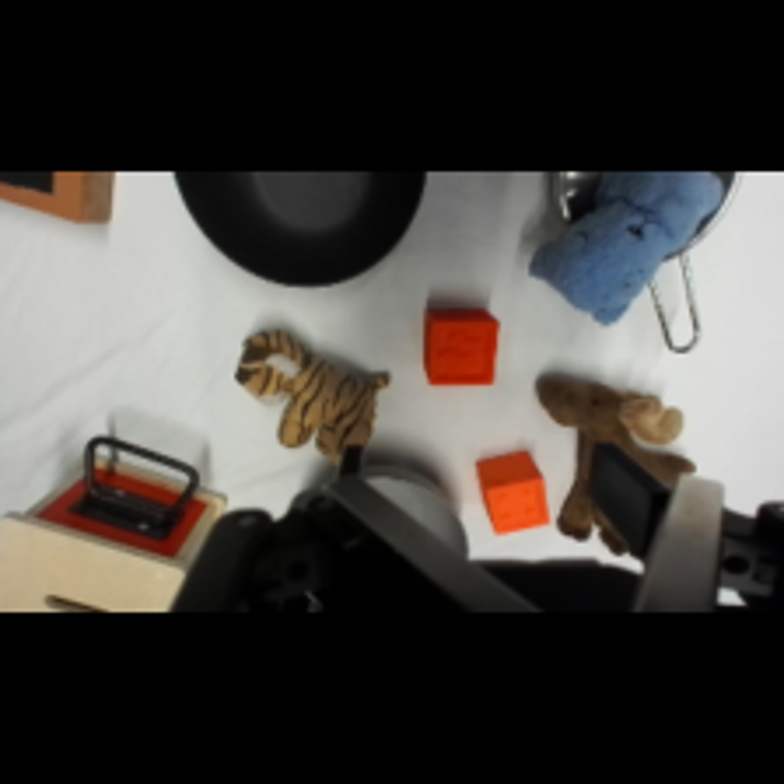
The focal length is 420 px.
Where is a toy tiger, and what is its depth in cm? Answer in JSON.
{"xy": [316, 390], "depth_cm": 36.6}
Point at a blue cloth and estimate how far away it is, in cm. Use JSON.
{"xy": [624, 236], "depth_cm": 28.5}
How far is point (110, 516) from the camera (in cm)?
39.7
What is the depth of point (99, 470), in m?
0.438
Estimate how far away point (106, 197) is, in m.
0.343
